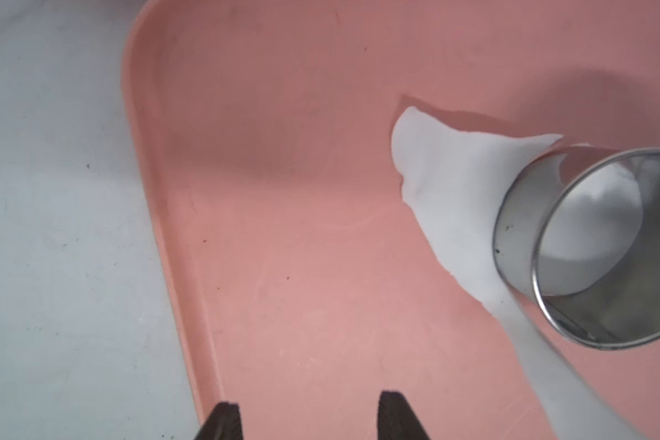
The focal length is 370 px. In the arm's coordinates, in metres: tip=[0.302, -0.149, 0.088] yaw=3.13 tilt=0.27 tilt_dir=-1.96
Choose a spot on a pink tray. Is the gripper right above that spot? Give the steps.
Pink tray: pixel (612, 28)
Going straight down, the gripper lands at: (266, 286)
Error right in the picture ≈ 0.139 m
Error up in the picture ≈ 0.100 m
Picture right, in the arm's axes = (cos(yaw), sin(yaw)) = (cos(3.13), sin(3.13)) = (-1.000, 0.012)
Picture up, in the arm's axes = (-sin(yaw), cos(yaw)) = (-0.012, -1.000)
Move = error right * picture right + error up * picture up = 0.139 * (-1.000, 0.012) + 0.100 * (-0.012, -1.000) = (-0.140, -0.098) m
Goal = tip + move = (0.302, -0.149) + (-0.140, -0.098) = (0.162, -0.247) m
Distance to move = sqrt((-0.140)^2 + (-0.098)^2) = 0.171 m
Lined up (within 0.02 m)? 0.171 >= 0.02, so no
